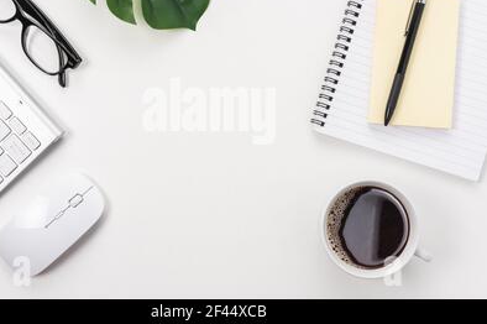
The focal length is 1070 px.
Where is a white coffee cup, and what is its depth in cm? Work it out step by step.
Location: (393, 262)
Edge pixels: (323, 215), (430, 259)
Span in the image = √((430 − 323)² + (259 − 215)²) = 116 px
Physical span ≈ 10.6 cm
Distance from the camera = focal length × physical span ÷ span in the image = 1070 × 10.6 ÷ 116 = 97.8 cm
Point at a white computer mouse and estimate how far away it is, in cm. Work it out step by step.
Location: (51, 223)
Edge pixels: (6, 261), (95, 184)
Span in the image = √((95 − 6)² + (261 − 184)²) = 118 px
Physical span ≈ 11.2 cm
Distance from the camera = focal length × physical span ÷ span in the image = 1070 × 11.2 ÷ 118 = 101.6 cm
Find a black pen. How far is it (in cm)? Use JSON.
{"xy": [407, 50], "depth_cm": 100.1}
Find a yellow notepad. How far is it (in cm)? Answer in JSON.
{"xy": [423, 62], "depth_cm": 101.0}
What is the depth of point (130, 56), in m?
1.032
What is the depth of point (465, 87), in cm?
101.4
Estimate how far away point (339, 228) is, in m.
1.000
